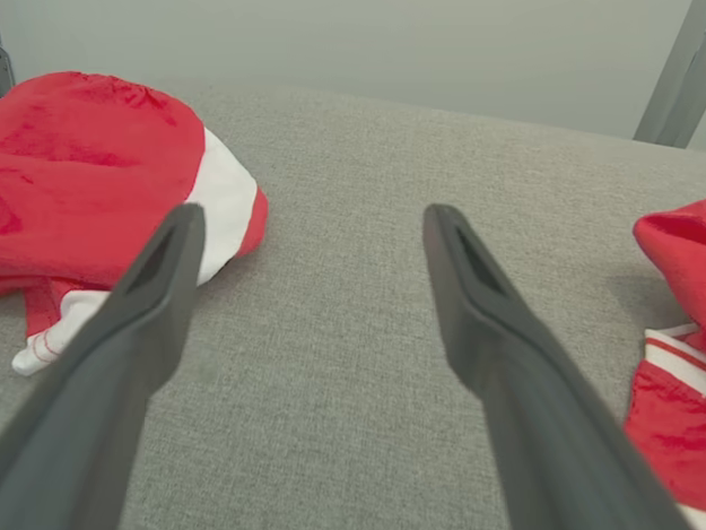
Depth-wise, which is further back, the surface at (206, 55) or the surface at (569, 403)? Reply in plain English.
Between the surface at (206, 55) and the surface at (569, 403), the one lying at greater depth is the surface at (206, 55).

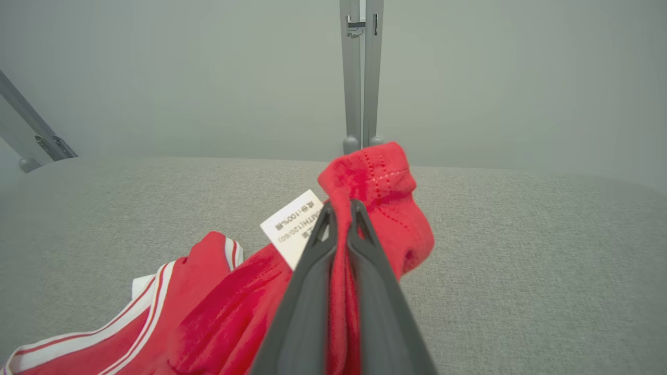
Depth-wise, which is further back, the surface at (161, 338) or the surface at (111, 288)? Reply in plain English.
Between the surface at (161, 338) and the surface at (111, 288), the one lying at greater depth is the surface at (111, 288).

